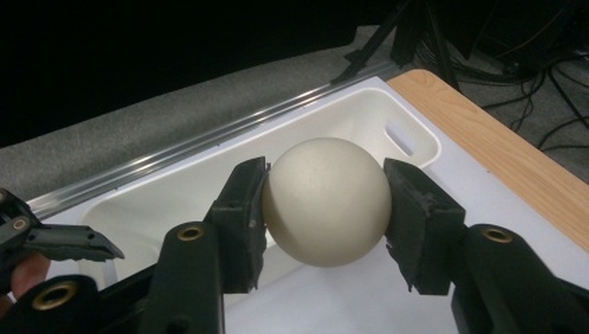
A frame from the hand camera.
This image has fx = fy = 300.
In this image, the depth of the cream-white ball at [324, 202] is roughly 8 centimetres.
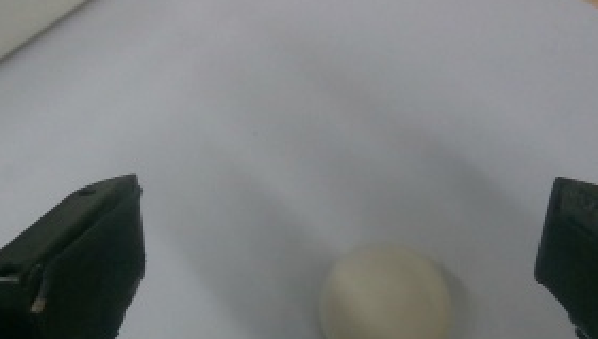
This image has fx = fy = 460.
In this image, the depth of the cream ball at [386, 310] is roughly 16 centimetres.
